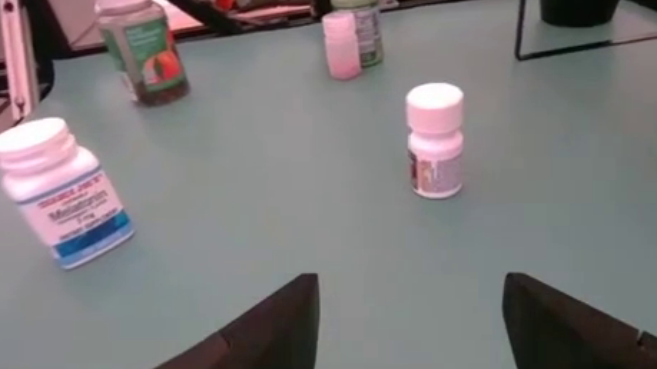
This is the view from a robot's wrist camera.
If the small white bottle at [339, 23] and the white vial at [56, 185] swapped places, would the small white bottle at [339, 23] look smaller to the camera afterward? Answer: No.
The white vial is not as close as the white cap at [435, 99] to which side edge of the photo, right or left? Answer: Right.
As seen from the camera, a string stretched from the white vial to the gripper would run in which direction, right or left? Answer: Right.
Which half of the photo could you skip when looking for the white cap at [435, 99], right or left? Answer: Left.
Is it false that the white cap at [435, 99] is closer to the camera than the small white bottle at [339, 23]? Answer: No.
